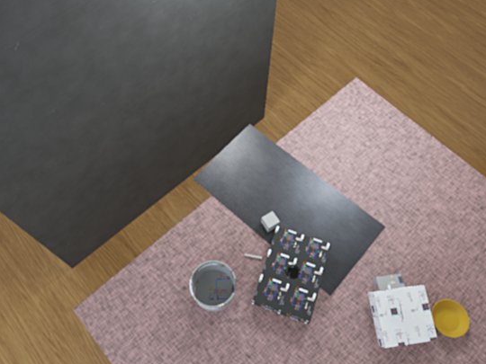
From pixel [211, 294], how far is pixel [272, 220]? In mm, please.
229 mm
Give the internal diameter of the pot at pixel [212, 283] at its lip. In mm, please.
98 mm
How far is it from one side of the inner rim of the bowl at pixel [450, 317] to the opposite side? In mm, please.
79 mm
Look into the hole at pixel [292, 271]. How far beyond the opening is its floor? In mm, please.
21 mm
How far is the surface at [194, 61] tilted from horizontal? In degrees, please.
90°
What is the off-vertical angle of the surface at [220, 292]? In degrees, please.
90°
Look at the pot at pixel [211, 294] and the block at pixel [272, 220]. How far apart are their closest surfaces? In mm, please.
143 mm
